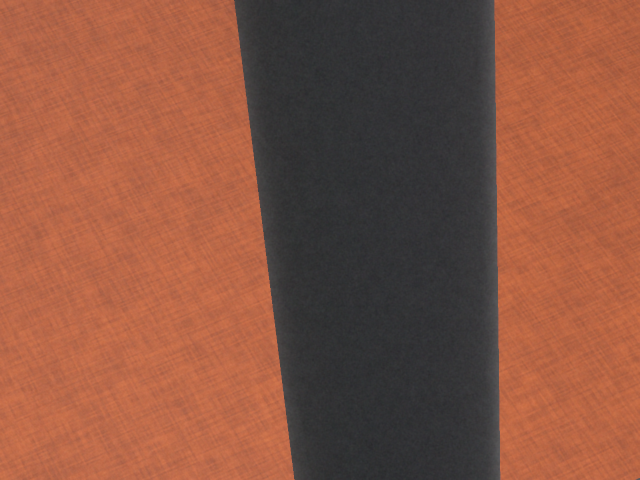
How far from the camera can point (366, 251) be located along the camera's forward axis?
1.985 feet

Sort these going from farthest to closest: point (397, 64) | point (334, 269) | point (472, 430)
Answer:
point (472, 430) → point (334, 269) → point (397, 64)

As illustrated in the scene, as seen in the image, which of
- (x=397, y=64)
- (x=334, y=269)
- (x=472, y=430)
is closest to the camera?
(x=397, y=64)

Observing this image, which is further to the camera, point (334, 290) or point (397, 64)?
point (334, 290)

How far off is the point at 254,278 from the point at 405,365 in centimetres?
147.0

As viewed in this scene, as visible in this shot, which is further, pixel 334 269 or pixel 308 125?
pixel 334 269

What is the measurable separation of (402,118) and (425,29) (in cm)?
3.2

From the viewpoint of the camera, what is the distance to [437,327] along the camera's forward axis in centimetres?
63.3

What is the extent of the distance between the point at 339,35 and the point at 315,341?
13.6 centimetres

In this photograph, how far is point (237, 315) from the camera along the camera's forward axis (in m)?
2.08

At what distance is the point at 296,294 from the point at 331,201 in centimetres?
5.3

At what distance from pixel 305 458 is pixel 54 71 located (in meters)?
1.67

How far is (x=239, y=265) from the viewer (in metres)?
2.12

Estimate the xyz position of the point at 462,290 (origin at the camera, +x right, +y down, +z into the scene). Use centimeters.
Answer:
(4.9, 1.7, 63.1)

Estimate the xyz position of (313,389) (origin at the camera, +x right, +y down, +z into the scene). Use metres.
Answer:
(-0.002, 0.054, 0.663)

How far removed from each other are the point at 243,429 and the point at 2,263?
0.36 metres

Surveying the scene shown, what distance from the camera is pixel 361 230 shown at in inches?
23.59

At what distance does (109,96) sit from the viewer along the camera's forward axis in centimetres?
228.6

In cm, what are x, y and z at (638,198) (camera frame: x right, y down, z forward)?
(37.5, -4.9, 217.9)

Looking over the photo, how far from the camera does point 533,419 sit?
198.6 centimetres

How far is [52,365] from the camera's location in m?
2.03

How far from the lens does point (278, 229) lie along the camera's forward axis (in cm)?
62.2

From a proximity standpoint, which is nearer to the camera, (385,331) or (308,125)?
(308,125)
